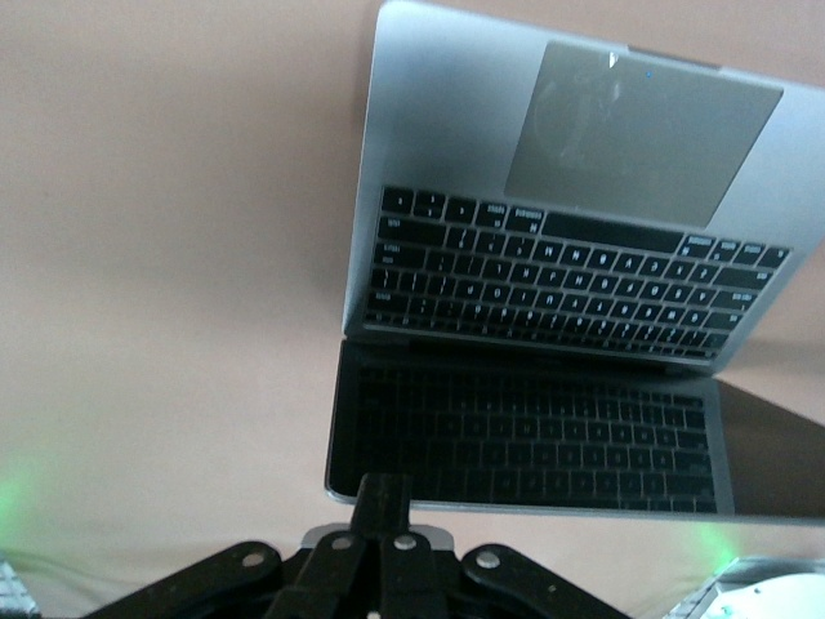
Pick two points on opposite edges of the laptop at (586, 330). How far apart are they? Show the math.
Actual size: about 25.3 cm
Opposite edges: (574, 508), (607, 41)
Size in pixels = sqrt((607 - 574)^2 + (508 - 41)^2) = 468 px
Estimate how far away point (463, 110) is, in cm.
26.4
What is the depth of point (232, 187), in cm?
28.9
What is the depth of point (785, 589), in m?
0.625
